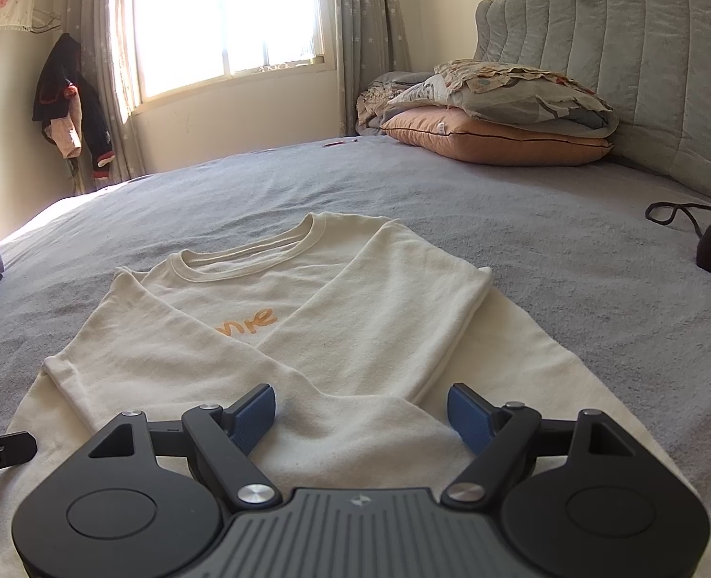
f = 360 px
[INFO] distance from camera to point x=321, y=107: 85.0 inches.
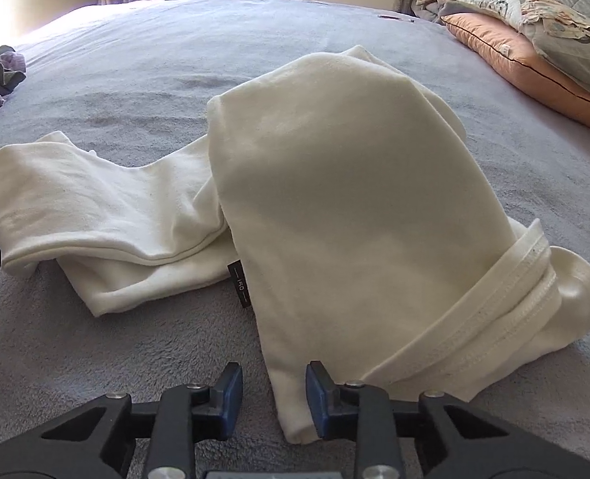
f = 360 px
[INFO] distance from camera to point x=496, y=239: 5.9 inches.
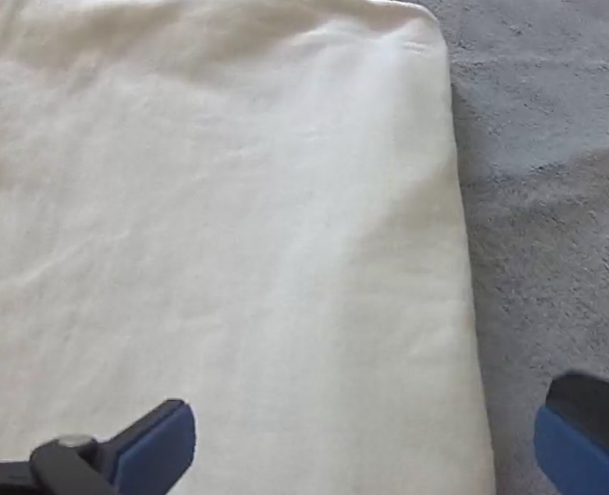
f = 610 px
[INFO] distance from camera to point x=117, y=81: 10.2 inches.
